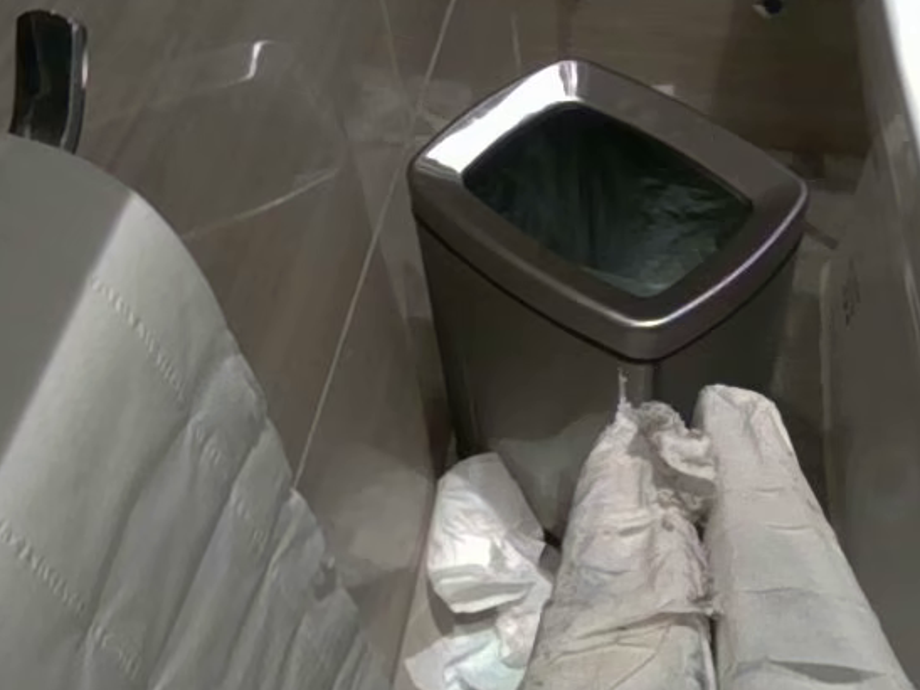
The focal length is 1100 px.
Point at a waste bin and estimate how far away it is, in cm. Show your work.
Position in the image: (611, 219)
Opposite edges: (444, 367), (763, 154)
Span in pixels = sqrt((763 - 444)**2 + (367 - 154)**2) = 384 px
Real span ~ 26.8 cm
Depth = focal length * real span / span in pixels = 1100 * 26.8 / 384 = 76.8 cm
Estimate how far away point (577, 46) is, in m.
1.09
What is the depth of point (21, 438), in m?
0.20
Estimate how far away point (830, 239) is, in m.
1.11
